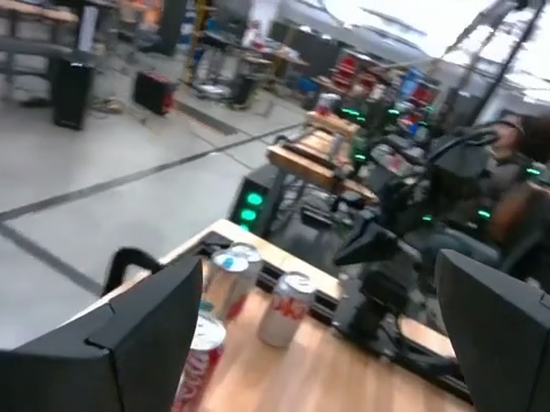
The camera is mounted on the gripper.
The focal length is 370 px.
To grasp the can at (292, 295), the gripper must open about 0.06 m.
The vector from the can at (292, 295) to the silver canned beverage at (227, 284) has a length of 0.11 m.
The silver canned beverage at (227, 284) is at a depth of 0.57 m.
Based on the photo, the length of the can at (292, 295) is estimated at 0.13 m.
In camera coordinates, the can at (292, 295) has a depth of 0.59 m.
